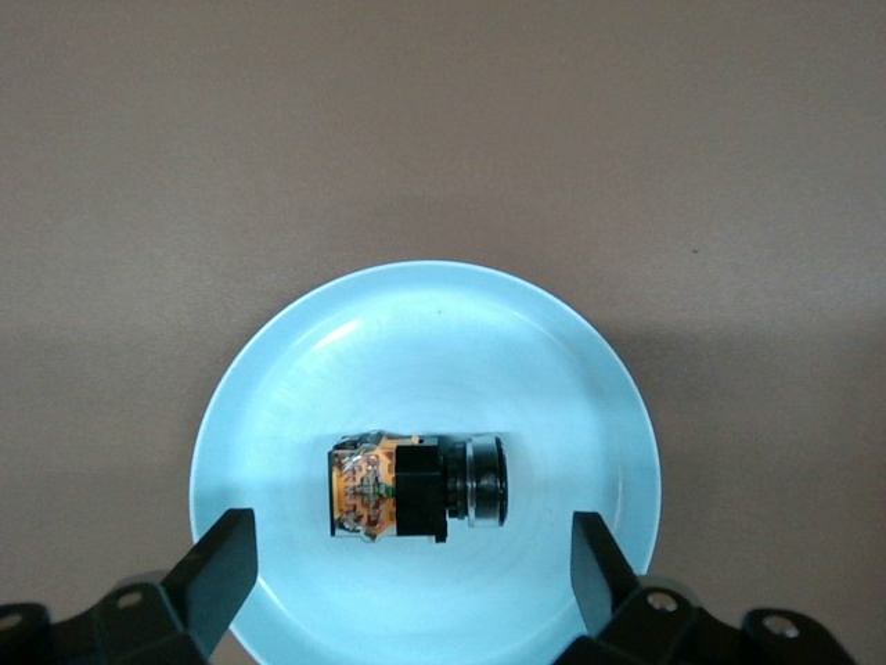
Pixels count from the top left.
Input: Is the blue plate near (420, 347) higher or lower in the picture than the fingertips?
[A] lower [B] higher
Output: B
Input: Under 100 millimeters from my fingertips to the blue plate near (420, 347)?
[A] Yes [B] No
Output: A
